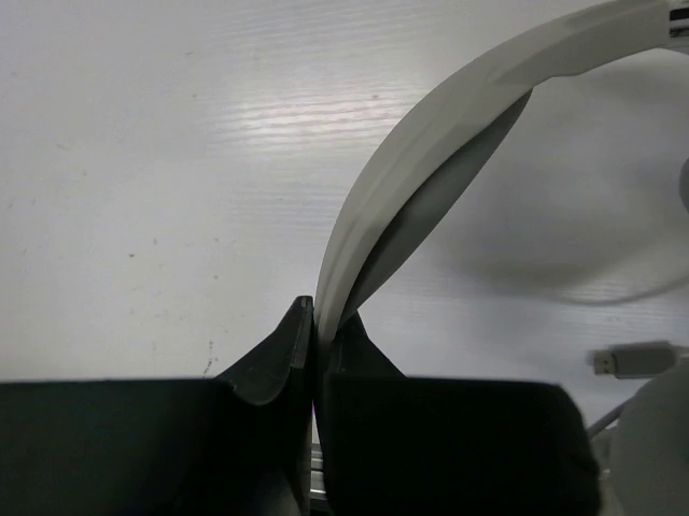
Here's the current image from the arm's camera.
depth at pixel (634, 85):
0.23 m
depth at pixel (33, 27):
0.29 m
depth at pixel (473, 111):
0.09 m
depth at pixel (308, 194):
0.28 m
